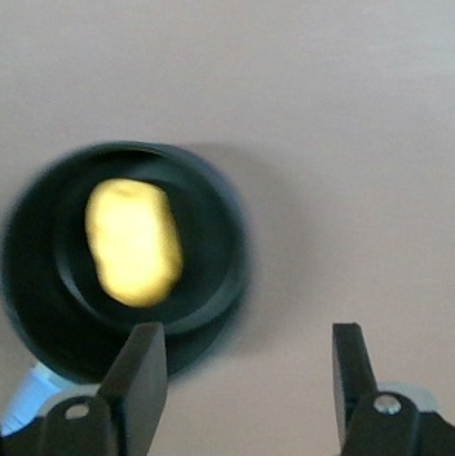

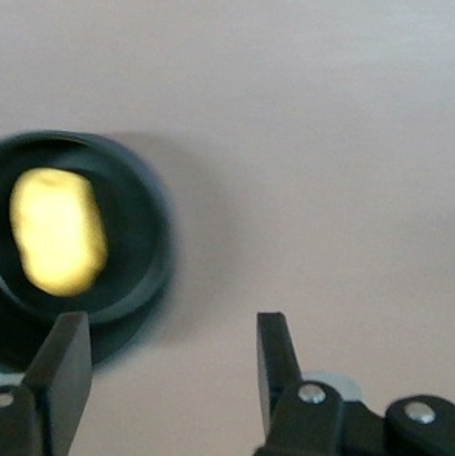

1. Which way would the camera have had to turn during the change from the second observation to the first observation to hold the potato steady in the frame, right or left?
right
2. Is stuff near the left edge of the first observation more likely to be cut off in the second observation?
yes
